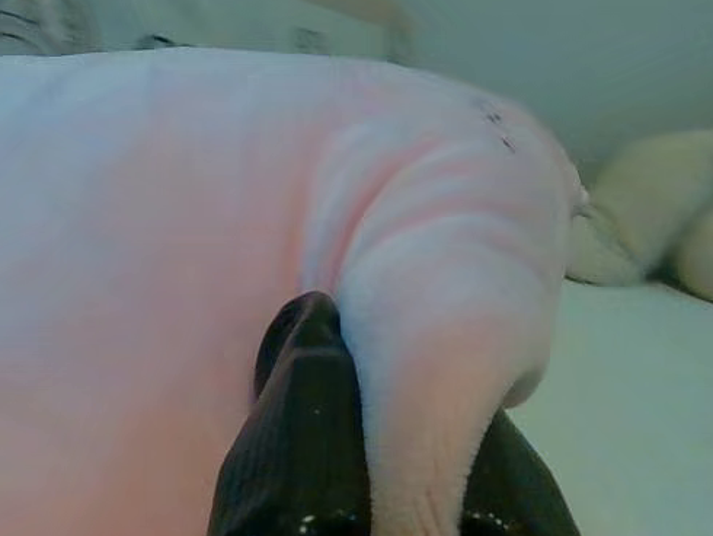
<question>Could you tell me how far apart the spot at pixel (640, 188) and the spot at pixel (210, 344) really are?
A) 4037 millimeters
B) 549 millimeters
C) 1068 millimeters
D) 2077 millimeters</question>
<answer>C</answer>
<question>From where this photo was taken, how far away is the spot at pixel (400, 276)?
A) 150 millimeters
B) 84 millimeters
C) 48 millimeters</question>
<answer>B</answer>
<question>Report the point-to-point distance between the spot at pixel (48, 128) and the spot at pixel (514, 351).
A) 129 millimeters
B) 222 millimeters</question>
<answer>A</answer>
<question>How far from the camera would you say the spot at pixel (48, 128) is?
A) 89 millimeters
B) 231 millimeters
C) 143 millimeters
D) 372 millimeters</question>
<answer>C</answer>
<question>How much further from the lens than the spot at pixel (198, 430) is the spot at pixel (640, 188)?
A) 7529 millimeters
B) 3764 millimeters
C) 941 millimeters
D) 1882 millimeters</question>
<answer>C</answer>
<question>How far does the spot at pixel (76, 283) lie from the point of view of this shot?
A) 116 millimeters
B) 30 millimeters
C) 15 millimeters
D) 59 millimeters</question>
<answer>A</answer>
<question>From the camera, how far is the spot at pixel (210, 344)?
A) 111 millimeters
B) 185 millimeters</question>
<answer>A</answer>
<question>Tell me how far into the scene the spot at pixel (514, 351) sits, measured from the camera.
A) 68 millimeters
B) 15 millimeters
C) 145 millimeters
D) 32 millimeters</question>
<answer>A</answer>
